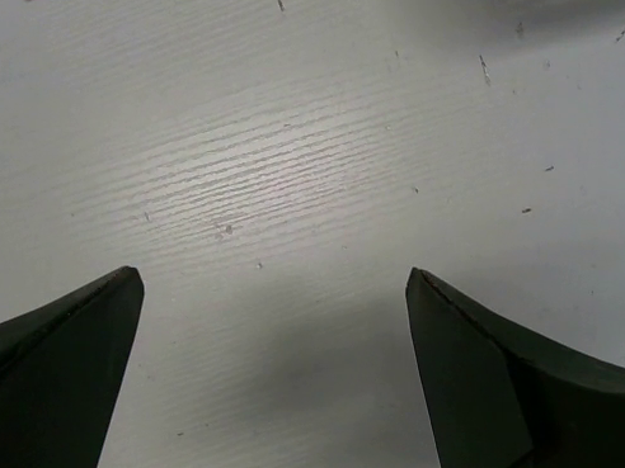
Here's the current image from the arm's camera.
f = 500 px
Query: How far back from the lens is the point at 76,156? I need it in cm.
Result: 24.2 cm
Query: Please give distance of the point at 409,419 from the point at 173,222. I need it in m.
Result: 0.146 m
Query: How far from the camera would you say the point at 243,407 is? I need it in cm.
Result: 23.8 cm
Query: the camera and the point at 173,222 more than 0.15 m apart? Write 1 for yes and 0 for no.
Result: 1
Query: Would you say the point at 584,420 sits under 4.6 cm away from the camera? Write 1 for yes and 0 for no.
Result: 0
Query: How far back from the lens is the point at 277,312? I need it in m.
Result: 0.238 m
